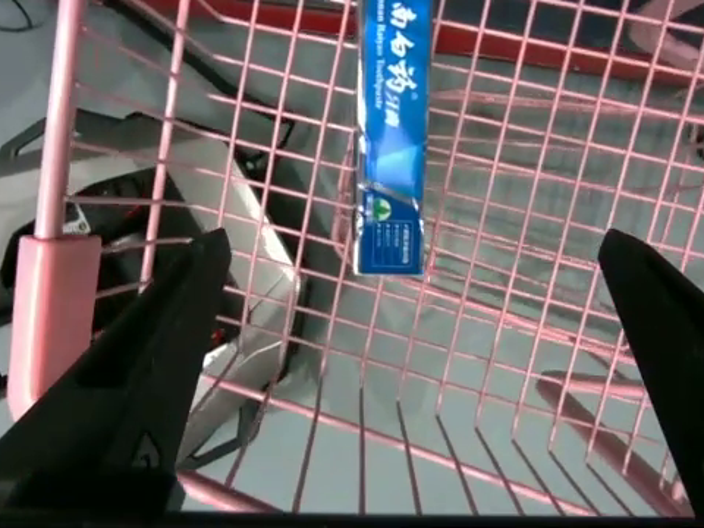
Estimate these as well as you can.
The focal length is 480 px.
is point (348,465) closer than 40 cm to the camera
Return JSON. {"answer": false}
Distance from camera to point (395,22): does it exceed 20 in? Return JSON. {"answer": false}
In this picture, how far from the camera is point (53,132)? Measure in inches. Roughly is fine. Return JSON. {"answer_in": 7}
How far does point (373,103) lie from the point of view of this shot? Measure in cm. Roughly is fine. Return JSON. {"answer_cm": 24}
